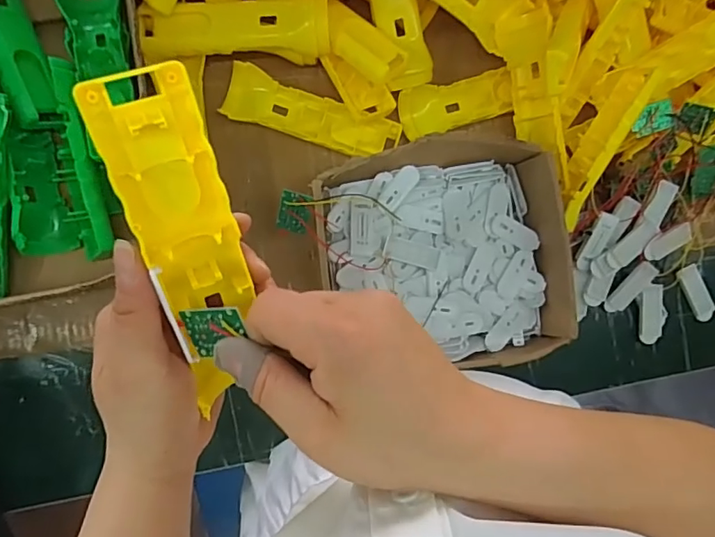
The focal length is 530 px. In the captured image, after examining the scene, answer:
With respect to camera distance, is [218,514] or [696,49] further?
[696,49]

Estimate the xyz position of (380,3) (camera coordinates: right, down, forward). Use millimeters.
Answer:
(21, -237, 469)

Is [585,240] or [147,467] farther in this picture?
[585,240]

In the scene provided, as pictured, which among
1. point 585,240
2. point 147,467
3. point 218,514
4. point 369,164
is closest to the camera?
point 147,467

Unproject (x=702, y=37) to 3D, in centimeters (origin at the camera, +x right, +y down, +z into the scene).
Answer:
(31.3, -20.9, 47.7)

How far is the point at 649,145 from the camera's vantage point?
49.3 cm

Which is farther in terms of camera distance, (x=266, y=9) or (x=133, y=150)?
(x=266, y=9)

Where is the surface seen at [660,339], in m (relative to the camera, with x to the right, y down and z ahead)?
(0.304, 0.072, 0.528)

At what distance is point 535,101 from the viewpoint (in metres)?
0.496

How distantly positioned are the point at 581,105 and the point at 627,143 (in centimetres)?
5.9

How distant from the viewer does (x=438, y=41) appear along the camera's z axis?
51.8 cm

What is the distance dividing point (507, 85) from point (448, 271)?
0.193 metres

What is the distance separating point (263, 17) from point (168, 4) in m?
0.078

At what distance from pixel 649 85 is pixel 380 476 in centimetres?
42.5

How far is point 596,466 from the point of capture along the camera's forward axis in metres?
0.215

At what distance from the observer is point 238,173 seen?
0.497 m

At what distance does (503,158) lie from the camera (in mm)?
481

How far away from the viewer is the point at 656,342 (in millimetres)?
528

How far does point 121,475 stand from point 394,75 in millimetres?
374

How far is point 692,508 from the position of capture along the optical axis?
0.717 feet

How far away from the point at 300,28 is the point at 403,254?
0.217 meters

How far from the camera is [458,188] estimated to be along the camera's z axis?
1.614ft

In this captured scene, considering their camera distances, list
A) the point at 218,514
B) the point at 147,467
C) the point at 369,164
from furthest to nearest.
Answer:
the point at 369,164 → the point at 218,514 → the point at 147,467
